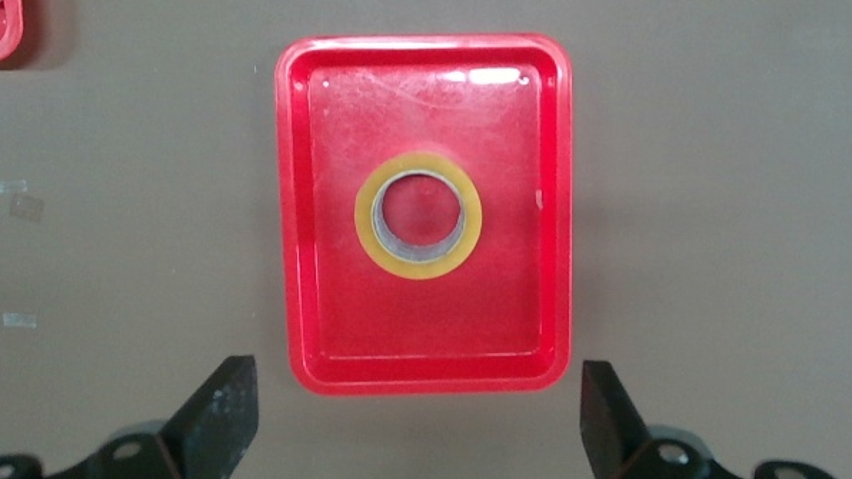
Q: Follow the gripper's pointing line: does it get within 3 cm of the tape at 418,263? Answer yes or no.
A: No.
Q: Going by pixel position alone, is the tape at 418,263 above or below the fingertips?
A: Above.
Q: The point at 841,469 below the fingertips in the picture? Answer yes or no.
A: Yes.
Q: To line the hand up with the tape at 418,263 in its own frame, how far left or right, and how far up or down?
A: Left 2.4 cm and down 5.9 cm.
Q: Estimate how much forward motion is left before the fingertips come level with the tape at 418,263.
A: Approximately 32.2 cm.
